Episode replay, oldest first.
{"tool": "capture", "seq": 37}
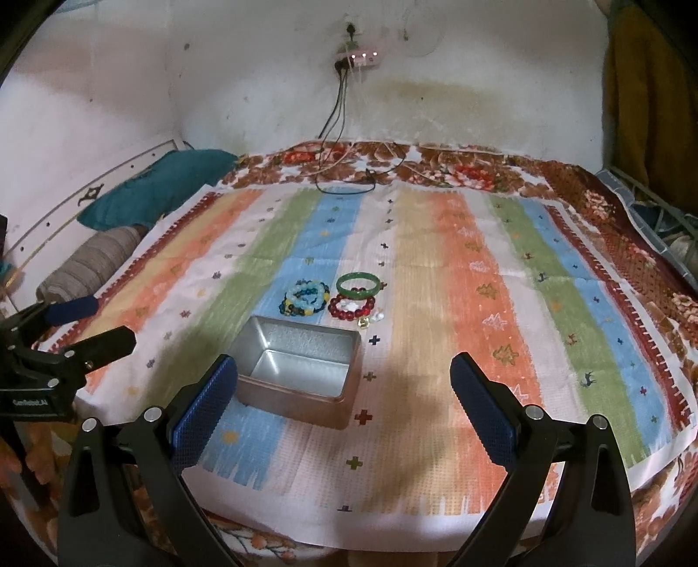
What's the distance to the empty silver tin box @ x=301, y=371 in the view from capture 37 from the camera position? The camera is 32.8 centimetres from the empty silver tin box @ x=301, y=371 in the view from capture 37.
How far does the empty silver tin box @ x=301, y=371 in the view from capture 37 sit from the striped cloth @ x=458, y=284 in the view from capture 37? Close to 29.7 centimetres.
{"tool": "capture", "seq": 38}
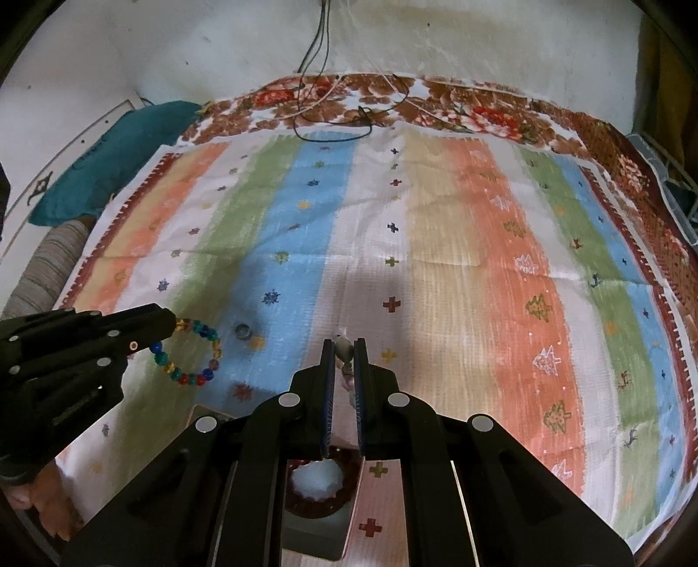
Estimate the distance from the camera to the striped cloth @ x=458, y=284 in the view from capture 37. Maybe 44.0 centimetres.
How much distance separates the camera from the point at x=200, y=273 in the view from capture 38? It's about 34.3 centimetres away.
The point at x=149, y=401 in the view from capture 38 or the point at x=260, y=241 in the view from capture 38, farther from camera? The point at x=260, y=241 in the view from capture 38 is further.
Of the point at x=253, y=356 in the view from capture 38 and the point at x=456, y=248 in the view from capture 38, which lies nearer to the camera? Pretty sure it's the point at x=253, y=356 in the view from capture 38.
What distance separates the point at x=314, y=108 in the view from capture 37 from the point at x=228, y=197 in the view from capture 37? I get 51.7 centimetres.
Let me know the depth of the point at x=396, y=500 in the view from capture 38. That's 17.4 centimetres.
